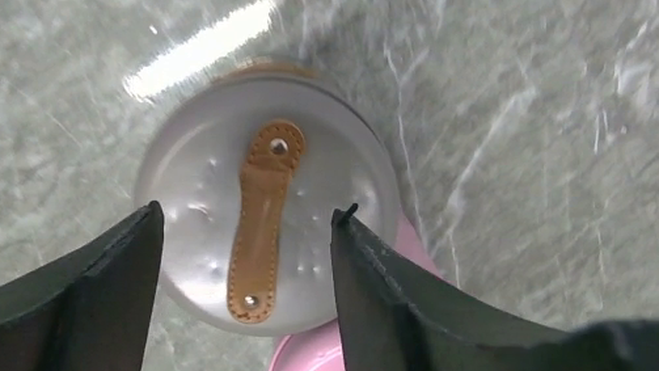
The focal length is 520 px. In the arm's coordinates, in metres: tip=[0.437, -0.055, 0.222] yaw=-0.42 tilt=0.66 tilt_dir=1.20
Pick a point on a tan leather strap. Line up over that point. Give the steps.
Tan leather strap: pixel (275, 151)
Spot straight below the gripper: (255, 181)
Error right in the image ≈ 0.007 m
Error up in the image ≈ 0.011 m
Image right, in the arm's axes = (cos(yaw), sin(yaw)) = (cos(-0.42), sin(-0.42)) = (0.913, -0.408)
Image up, in the arm's axes = (-sin(yaw), cos(yaw)) = (0.408, 0.913)
Move = error right · image right + error up · image up = 0.007 · (0.913, -0.408) + 0.011 · (0.408, 0.913) = (0.011, 0.007) m
Target = tip + move = (0.437, -0.055) + (0.011, 0.007) = (0.448, -0.048) m
Distance to move = √(0.011² + 0.007²) = 0.013 m
Lined up to begin with (within 0.02 m)? 0.013 < 0.02, so yes
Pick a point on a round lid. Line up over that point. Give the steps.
Round lid: pixel (194, 173)
Spot straight below the gripper: (255, 181)
Error right in the image ≈ -0.024 m
Error up in the image ≈ 0.000 m
Image right, in the arm's axes = (cos(yaw), sin(yaw)) = (cos(-0.42), sin(-0.42)) = (0.913, -0.408)
Image up, in the arm's axes = (-sin(yaw), cos(yaw)) = (0.408, 0.913)
Move = error right · image right + error up · image up = -0.024 · (0.913, -0.408) + 0.000 · (0.408, 0.913) = (-0.022, 0.010) m
Target = tip + move = (0.437, -0.055) + (-0.022, 0.010) = (0.415, -0.045) m
Distance to move = √((-0.022)² + 0.010²) = 0.024 m
Lined up to begin with (within 0.02 m)? 0.024 ≥ 0.02, so no
